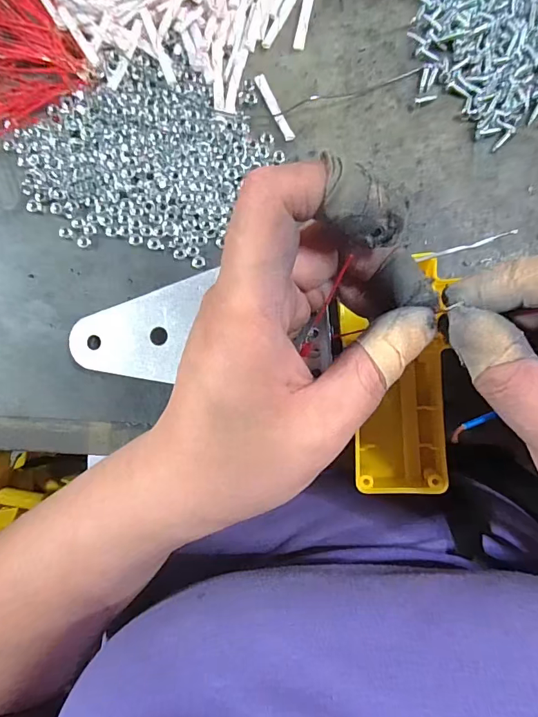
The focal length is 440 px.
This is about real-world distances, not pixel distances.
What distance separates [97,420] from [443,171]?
0.238m

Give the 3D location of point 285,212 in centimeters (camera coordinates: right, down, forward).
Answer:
(0.5, -4.1, 12.3)

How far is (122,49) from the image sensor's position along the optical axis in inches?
9.14

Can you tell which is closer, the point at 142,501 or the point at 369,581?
the point at 142,501

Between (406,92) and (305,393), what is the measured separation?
198 millimetres

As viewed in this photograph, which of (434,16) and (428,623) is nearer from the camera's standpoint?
(428,623)

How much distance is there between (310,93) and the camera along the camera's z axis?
245 mm

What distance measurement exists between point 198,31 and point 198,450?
0.738 feet

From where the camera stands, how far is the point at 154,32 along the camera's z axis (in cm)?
23.2

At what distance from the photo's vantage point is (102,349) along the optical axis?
0.758 ft

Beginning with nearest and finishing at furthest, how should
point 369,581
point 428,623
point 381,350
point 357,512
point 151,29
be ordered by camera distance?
point 381,350, point 428,623, point 369,581, point 151,29, point 357,512

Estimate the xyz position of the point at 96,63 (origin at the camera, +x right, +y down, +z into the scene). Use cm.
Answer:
(-9.3, -15.9, 23.4)

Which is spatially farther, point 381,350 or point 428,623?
point 428,623

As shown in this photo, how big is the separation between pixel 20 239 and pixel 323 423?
205 millimetres

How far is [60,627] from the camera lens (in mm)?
187

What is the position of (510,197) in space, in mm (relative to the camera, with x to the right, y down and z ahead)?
(132, -88, 245)

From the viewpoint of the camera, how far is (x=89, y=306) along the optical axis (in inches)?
9.47

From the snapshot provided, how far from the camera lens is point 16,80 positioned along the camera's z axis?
0.237 meters

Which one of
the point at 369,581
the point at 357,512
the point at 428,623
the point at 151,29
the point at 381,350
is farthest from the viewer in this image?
the point at 357,512

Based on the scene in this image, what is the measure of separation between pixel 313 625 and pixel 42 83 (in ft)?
0.985

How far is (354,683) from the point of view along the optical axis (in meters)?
0.150

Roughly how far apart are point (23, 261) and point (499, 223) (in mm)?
264

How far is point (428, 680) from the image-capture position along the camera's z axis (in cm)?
15.1
